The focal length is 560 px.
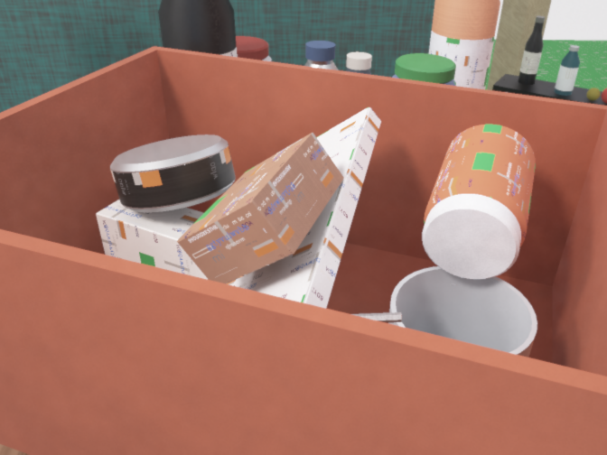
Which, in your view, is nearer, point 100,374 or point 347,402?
point 347,402

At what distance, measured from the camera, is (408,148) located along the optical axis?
0.479 metres

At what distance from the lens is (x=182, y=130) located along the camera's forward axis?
0.555 meters

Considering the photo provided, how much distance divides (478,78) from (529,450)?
551mm

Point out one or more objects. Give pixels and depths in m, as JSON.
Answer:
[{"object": "jar", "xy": [480, 202], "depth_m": 0.330}, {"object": "can", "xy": [173, 173], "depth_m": 0.379}, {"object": "box", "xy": [264, 212], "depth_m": 0.297}]

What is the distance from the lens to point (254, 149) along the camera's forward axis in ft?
1.761

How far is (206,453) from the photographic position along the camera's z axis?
28.9 cm

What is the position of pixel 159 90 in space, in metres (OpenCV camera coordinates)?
(-0.135, -0.128, 0.536)

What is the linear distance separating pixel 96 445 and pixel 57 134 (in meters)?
0.227

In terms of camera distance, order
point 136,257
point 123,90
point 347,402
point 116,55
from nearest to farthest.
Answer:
point 347,402 → point 136,257 → point 123,90 → point 116,55

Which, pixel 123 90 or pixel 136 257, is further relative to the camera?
pixel 123 90

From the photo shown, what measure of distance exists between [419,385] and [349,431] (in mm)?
47

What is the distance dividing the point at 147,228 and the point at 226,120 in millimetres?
167

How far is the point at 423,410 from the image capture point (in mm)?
217

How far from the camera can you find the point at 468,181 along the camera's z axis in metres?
0.345

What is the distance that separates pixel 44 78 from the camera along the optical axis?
0.969 meters

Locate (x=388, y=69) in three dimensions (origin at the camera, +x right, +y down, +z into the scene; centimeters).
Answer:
(14.9, -27.6, 97.4)

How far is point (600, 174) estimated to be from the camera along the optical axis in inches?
15.00
